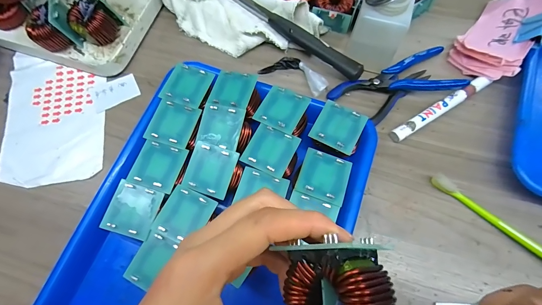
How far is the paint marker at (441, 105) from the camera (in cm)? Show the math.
Edge pixels: (391, 139), (487, 78)
Physical span across the view ≈ 13.2 cm
Apparent span = √((487 − 391)² + (139 − 78)²) = 114 px
Focal length ≈ 290 px
Depth = focal length × physical span / apparent span = 290 × 13.2 / 114 = 33.6 cm
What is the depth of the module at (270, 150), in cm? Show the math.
Edge pixels: (279, 131), (260, 170)
Physical span across the view ≈ 4.5 cm
Apparent span = √((279 − 260)² + (170 − 131)²) = 43 px
Depth = focal length × physical span / apparent span = 290 × 4.5 / 43 = 30.3 cm
